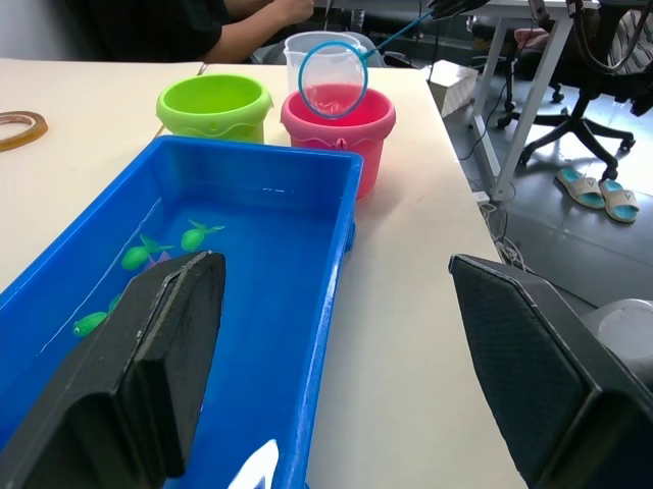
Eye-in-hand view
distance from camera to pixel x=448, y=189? About 473mm.
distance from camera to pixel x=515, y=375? About 70mm.
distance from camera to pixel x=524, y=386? About 68mm.
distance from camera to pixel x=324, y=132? About 391mm.
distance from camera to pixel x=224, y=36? About 1039mm.
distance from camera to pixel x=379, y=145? About 429mm.
